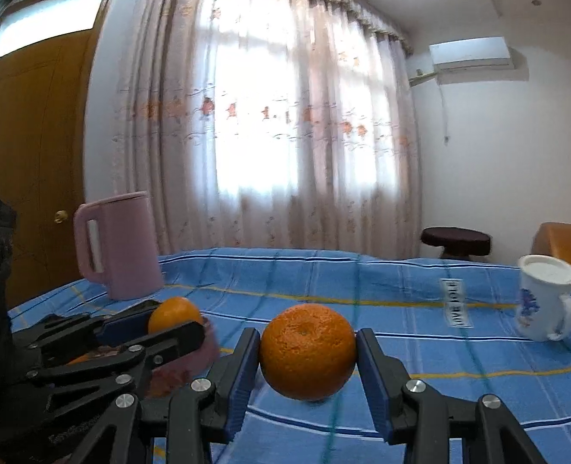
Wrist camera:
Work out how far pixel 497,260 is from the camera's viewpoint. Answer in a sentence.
Seen from the camera, pixel 497,260 lies at a depth of 176 centimetres.

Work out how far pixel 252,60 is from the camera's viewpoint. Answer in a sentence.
Seen from the camera, pixel 252,60 lies at a depth of 124 centimetres.

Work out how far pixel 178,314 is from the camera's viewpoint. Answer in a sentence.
Seen from the camera, pixel 178,314 lies at a depth of 15 centimetres.

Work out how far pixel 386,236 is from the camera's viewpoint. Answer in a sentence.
Seen from the camera, pixel 386,236 lies at a depth of 204 centimetres.

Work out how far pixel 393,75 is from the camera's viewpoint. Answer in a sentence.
Seen from the camera, pixel 393,75 lies at a depth of 193 centimetres.

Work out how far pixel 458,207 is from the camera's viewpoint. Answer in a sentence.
Seen from the camera, pixel 458,207 lies at a depth of 205 centimetres.

